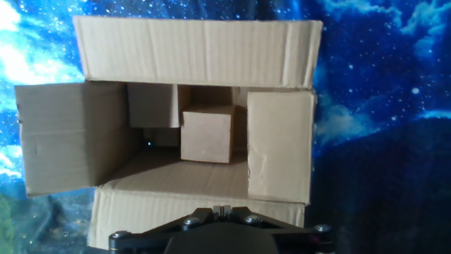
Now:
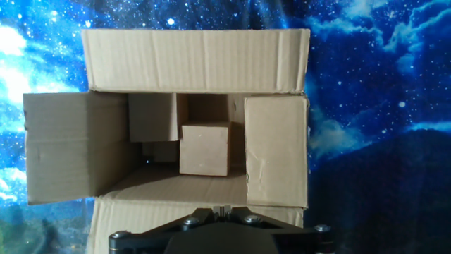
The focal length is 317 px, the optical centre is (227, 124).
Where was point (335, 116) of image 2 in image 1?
[344, 101]
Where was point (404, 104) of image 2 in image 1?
[417, 90]
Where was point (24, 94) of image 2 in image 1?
[15, 87]
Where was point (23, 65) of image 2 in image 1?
[19, 41]
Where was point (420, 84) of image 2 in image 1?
[437, 70]
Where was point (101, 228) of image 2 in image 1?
[102, 218]
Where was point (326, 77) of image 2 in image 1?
[337, 60]
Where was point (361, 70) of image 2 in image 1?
[374, 53]
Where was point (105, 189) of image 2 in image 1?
[105, 178]
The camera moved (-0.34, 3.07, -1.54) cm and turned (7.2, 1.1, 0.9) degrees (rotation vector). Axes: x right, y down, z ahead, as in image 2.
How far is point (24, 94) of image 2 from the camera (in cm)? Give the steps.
Match in image 1: (15, 87)
Lens distortion: small
With the camera's turn undone = (15, 87) rotated by (-7.2, -1.1, -0.9) degrees = (7, 130)
Parallax in y = 130 - 94 = 36 px
Pixels from centre = 130 - 124 = 6 px
Depth = (focal length * move down - pixels from centre * move ahead) / parallax = (317 * 3.07 - 6 * (-1.54)) / 36 = (973.19 - (-9.24)) / 36 = 982.43 / 36 = 27.3 cm
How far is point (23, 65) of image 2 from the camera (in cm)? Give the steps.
Match in image 1: (19, 41)
Lens distortion: small
With the camera's turn undone = (19, 41) rotated by (-7.2, -1.1, -0.9) degrees = (14, 85)
Parallax in y = 85 - 65 = 20 px
Pixels from centre = 85 - 124 = -39 px
Depth = (focal length * move down - pixels from centre * move ahead) / parallax = (317 * 3.07 - (-39) * (-1.54)) / 20 = (973.19 - 60.06) / 20 = 913.13 / 20 = 45.7 cm
